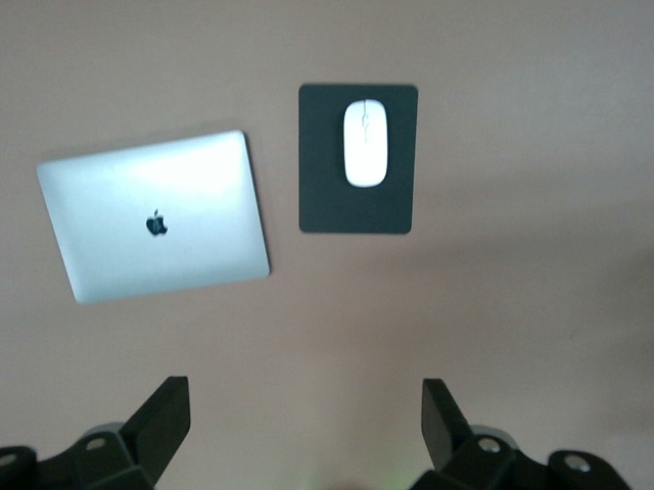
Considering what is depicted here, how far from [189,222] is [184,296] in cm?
11.9

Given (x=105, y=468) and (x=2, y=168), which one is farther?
(x=2, y=168)

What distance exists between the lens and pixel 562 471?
0.09 m

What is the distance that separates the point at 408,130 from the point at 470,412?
464 millimetres

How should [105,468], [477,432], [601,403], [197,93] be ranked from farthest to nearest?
[601,403] > [197,93] > [477,432] > [105,468]

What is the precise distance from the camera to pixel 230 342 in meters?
0.63

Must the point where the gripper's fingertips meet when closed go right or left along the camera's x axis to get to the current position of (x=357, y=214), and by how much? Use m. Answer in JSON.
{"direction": "right", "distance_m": 0.050}

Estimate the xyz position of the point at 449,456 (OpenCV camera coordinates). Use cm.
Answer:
(3.5, 6.2, 11.7)

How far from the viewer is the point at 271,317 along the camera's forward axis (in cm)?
61.7

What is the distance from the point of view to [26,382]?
0.64m

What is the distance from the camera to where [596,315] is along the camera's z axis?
2.009 feet

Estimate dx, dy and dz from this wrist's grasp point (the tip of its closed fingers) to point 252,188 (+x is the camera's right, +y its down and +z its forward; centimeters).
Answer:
(-10.0, -14.9, 40.1)

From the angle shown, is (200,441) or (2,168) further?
(200,441)

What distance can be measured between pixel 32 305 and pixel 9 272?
0.199 ft

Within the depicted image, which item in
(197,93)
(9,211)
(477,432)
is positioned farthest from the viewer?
(9,211)

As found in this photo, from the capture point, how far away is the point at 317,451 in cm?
66.7

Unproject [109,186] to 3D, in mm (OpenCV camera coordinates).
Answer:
(-320, -92, 570)

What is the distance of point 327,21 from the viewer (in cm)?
52.8

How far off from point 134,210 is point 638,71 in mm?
733

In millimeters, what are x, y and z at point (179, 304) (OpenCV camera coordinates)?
(-235, 86, 614)

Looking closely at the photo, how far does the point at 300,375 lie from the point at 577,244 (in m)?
0.47

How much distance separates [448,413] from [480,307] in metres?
0.53

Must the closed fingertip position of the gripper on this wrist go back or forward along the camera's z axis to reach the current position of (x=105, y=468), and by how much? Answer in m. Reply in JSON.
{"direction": "back", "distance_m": 0.070}

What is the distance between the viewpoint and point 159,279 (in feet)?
1.97

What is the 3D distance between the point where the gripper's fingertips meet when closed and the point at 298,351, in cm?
47.7

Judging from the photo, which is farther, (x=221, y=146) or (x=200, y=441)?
(x=200, y=441)

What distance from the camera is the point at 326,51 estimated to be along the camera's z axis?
53.6 cm
